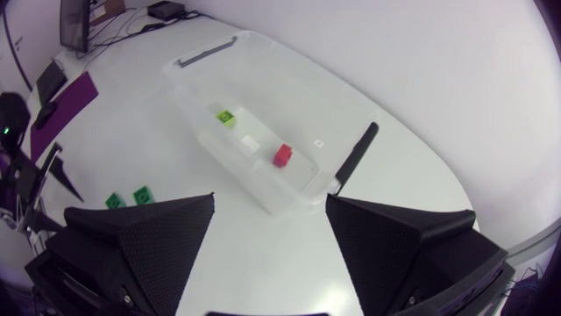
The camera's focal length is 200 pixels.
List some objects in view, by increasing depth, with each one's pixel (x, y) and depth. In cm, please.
- lime green toy brick: [114, 201], 26.9 cm
- lime green toy brick: [143, 196], 29.0 cm
- red toy brick: [282, 156], 35.6 cm
- clear plastic bin: [281, 123], 39.5 cm
- lime green toy brick: [225, 117], 39.9 cm

